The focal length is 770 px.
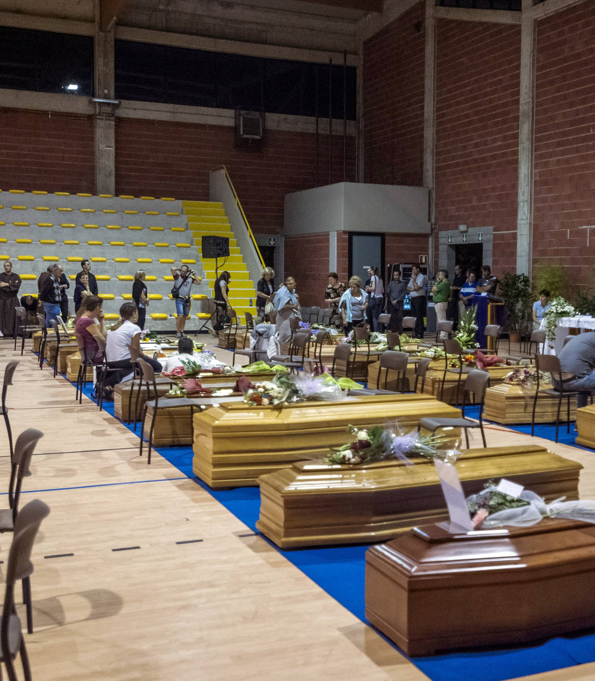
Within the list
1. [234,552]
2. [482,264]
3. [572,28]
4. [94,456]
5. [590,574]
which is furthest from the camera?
[482,264]

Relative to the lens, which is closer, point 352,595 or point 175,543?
point 352,595

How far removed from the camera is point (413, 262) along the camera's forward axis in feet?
59.0

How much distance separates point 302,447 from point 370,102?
56.1 ft

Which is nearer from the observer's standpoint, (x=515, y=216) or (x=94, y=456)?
(x=94, y=456)

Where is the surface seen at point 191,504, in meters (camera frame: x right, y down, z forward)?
(-0.64, 0.99, 4.66)

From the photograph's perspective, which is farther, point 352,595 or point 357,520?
point 357,520

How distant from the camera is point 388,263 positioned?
58.5 ft

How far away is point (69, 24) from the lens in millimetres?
18500

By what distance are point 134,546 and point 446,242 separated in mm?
14482

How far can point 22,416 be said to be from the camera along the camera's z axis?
7.45 metres

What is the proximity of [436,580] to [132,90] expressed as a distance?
61.0ft

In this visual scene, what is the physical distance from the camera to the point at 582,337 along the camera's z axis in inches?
267

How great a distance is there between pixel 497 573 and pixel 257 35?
19.6 meters

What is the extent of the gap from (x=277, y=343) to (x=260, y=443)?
14.7 ft

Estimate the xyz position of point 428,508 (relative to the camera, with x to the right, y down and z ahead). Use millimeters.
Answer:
(690, 885, 4066)

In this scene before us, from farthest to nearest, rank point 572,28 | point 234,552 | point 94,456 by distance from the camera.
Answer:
1. point 572,28
2. point 94,456
3. point 234,552

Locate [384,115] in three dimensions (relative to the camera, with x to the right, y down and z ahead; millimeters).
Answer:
(2228, -5795, 19844)

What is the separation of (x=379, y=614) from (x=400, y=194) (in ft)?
50.9

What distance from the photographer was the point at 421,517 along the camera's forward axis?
13.3ft

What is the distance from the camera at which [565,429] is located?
7.17 m

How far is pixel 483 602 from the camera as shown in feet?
9.13

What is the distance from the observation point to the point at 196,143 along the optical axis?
1992cm
